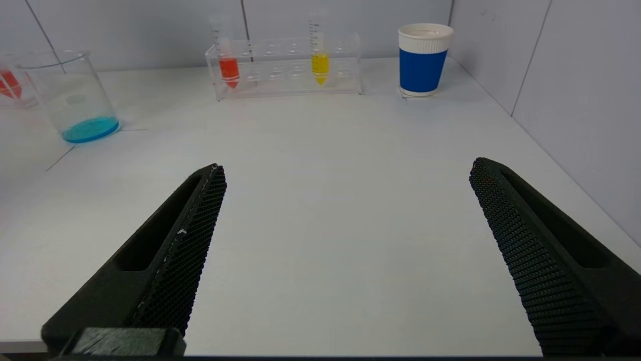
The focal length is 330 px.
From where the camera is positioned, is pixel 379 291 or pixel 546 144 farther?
pixel 546 144

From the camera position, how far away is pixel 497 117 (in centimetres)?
44.1

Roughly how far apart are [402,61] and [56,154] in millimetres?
490

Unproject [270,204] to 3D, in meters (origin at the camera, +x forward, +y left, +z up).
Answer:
(0.324, 0.052, -0.019)

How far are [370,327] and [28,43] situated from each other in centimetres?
83.9

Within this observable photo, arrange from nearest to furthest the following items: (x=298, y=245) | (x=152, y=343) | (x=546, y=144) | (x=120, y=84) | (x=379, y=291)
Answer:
(x=152, y=343), (x=379, y=291), (x=298, y=245), (x=546, y=144), (x=120, y=84)

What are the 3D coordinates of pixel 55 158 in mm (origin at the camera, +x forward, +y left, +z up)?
(415, 343, 34)

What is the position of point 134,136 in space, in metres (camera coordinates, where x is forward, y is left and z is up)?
(0.450, 0.261, 0.068)

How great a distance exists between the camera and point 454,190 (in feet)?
1.073

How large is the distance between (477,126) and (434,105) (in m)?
0.077

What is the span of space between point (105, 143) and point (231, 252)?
0.294m

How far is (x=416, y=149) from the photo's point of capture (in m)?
0.388

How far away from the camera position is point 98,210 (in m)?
0.329

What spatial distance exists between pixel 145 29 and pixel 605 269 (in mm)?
765

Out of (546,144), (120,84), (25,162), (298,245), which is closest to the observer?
(298,245)

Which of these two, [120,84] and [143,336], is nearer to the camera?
[143,336]

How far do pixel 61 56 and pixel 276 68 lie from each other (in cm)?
32.9

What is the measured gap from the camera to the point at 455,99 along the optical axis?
1.601ft

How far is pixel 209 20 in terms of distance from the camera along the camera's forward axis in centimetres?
62.4

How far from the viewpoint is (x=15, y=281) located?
0.868ft

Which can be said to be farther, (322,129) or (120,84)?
(120,84)

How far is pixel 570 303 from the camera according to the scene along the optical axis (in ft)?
0.230

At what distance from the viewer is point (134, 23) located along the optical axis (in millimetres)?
624
